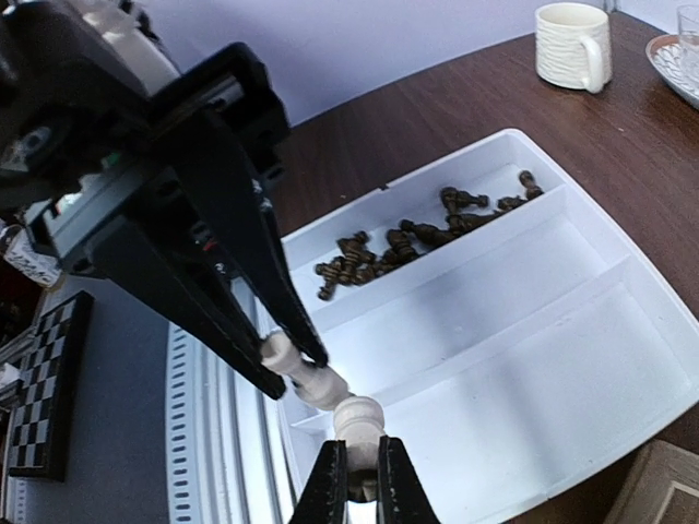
Measure the straight-line distance from the point at (298, 111) to the point at (428, 306). Measure in cm.
=> approximately 43.0 cm
Which of these is closer to the viewer: the point at (334, 389) or the point at (428, 306)?
=> the point at (334, 389)
Relative to the camera, is the point at (298, 111) nearer than the point at (533, 222)?
=> nope
